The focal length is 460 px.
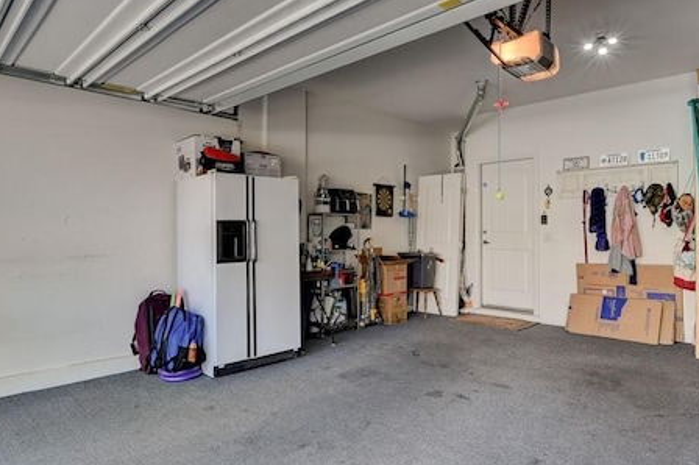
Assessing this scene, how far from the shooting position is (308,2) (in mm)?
2620

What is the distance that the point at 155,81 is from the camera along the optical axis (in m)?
3.96

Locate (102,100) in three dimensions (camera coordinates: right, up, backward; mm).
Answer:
(-2224, 1181, -4242)

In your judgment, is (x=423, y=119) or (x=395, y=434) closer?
(x=395, y=434)

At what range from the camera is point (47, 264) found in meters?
3.92

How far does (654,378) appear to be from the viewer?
3.89 metres

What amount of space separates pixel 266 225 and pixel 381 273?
90.2 inches

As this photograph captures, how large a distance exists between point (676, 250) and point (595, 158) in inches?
59.7

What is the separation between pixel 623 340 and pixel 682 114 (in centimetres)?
267

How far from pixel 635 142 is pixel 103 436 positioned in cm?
616

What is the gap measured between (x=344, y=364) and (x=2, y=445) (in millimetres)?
2621

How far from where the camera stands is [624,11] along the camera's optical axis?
3.64m

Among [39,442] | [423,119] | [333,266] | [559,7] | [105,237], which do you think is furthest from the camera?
[423,119]

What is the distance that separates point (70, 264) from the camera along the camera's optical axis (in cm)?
404

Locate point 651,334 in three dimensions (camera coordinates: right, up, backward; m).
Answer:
(3.42, -1.16, -5.09)

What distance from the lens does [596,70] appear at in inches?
200

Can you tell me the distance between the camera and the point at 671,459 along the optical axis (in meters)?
2.51

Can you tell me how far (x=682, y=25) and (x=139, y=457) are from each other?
5.19 meters

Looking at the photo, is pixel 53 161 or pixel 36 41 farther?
pixel 53 161

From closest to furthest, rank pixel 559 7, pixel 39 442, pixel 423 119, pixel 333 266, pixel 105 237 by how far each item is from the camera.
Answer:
pixel 39 442, pixel 559 7, pixel 105 237, pixel 333 266, pixel 423 119

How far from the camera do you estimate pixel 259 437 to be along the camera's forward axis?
9.38 ft

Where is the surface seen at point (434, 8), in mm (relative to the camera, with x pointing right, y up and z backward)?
(489, 1276, -2673)

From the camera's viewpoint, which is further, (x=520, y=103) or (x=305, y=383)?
(x=520, y=103)
